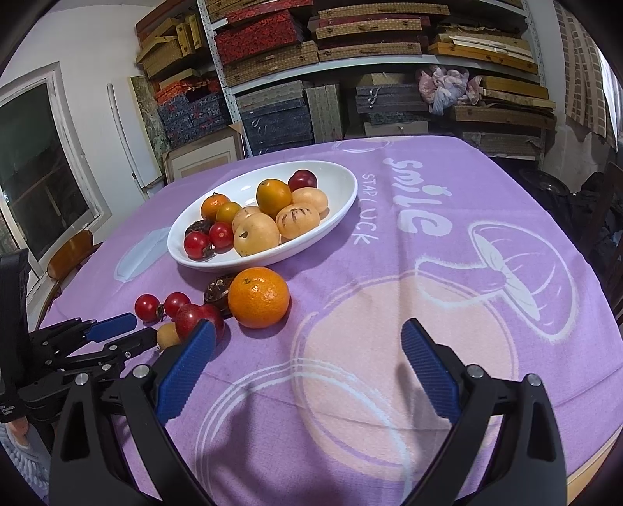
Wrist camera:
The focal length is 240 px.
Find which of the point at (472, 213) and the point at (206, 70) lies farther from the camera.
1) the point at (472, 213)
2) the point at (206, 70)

2

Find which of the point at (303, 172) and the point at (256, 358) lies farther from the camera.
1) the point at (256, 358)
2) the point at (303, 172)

2

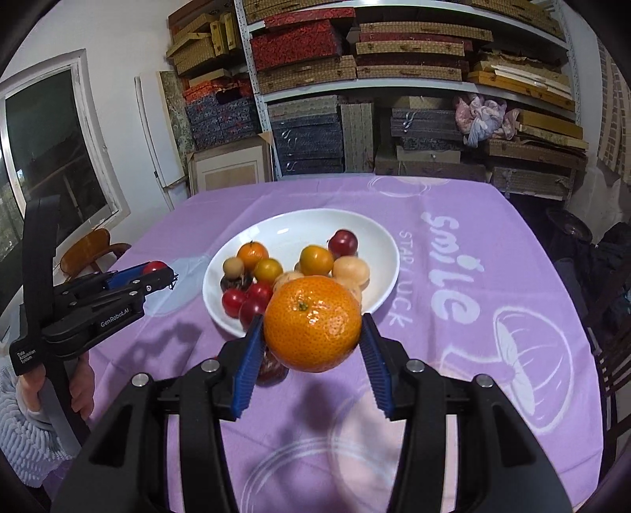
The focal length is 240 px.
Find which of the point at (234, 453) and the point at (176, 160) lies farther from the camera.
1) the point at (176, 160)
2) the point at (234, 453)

1

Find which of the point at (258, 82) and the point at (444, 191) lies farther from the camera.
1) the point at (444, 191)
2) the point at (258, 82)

2

